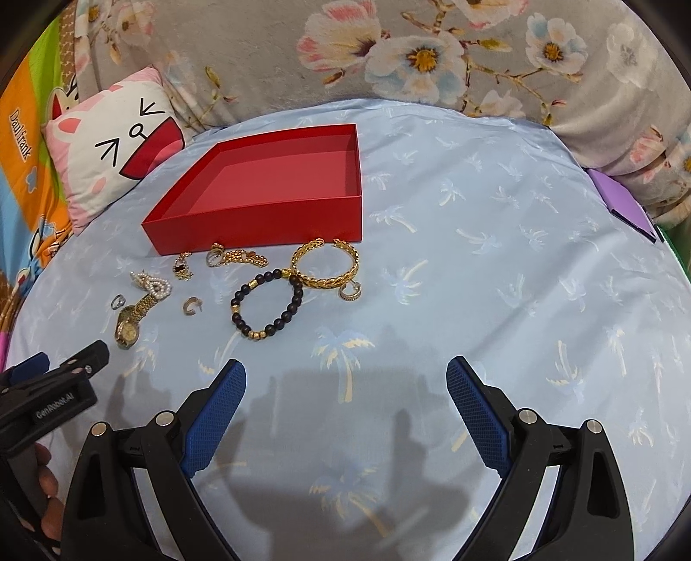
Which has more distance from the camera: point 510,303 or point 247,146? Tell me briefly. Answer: Point 247,146.
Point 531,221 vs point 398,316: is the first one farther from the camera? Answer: yes
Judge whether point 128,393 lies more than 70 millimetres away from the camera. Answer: yes
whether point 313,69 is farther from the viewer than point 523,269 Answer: yes
